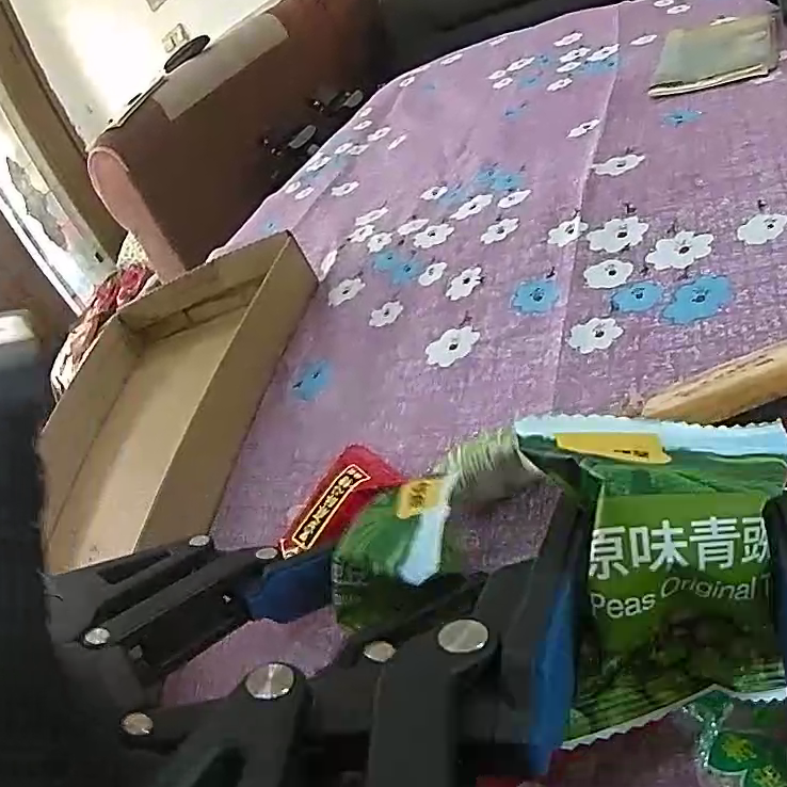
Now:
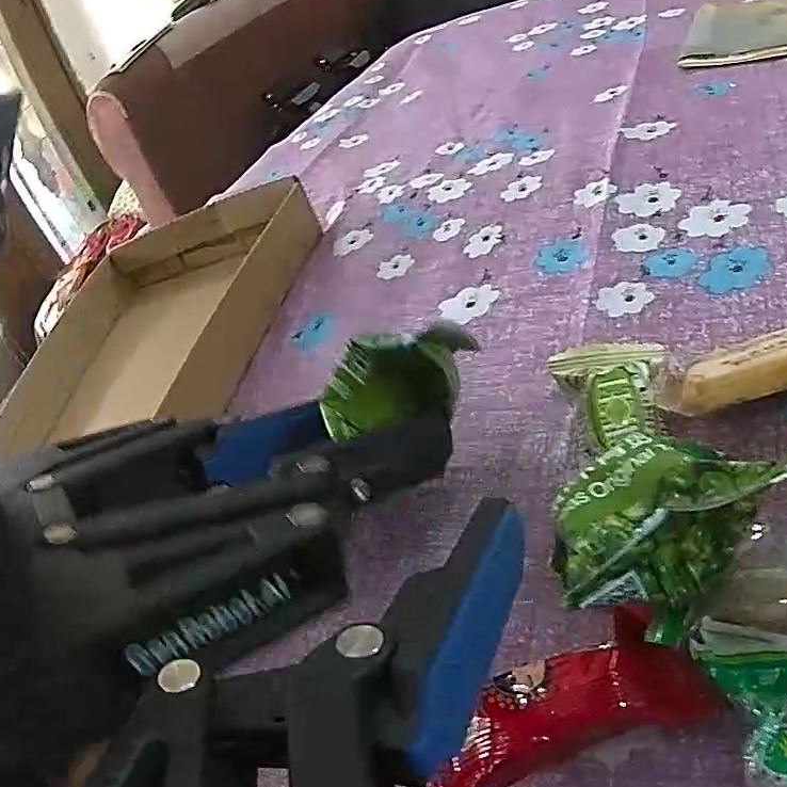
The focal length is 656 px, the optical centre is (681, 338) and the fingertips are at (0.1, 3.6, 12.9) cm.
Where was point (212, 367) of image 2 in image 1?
[220, 420]
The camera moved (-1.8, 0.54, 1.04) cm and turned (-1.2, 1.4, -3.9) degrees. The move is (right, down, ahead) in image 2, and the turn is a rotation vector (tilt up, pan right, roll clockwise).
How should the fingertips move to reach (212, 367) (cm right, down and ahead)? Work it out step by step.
In image 1: (220, 420)
Lens distortion: too large to triangulate
Depth by eye ≈ 23.7 cm
Right of the camera ≈ -20.9 cm
Down from the camera ≈ 1.3 cm
From the fingertips = (right, down, depth) − fingertips = (-20.9, 1.3, 23.7) − (0.1, 3.6, 12.9) = (-21.0, -2.3, 10.8) cm
Between the fingers? no
